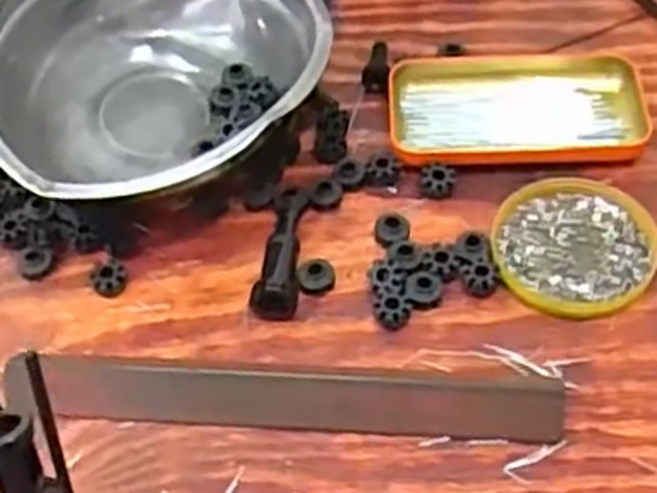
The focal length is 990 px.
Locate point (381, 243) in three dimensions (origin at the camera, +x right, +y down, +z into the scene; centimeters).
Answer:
(2.9, -0.2, 53.2)

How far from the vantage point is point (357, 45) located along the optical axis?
0.644 metres

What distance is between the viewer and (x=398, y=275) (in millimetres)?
510

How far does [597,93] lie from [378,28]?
0.152 meters

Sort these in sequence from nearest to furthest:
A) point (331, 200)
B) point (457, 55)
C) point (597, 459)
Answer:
point (597, 459), point (331, 200), point (457, 55)

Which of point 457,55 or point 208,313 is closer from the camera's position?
point 208,313

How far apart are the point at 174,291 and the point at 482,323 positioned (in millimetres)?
164

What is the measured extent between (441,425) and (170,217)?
20.0 cm

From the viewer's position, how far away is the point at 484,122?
1.957 ft

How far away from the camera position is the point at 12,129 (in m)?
0.539

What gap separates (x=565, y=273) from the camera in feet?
1.685

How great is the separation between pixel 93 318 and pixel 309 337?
0.382 feet

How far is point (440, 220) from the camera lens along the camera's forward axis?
551 millimetres

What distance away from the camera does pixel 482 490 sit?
445 mm

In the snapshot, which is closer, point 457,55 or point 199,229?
point 199,229

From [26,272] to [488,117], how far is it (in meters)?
0.284

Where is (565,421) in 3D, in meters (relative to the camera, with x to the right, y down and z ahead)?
(0.110, 0.081, 0.461)

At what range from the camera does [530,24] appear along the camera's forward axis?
0.651 m

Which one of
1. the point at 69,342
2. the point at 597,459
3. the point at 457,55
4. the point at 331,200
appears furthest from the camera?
the point at 457,55

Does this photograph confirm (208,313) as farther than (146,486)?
Yes

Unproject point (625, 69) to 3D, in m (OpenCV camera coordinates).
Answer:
(0.179, -0.106, 0.598)

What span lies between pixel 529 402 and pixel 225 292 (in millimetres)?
169

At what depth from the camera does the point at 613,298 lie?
0.503 meters
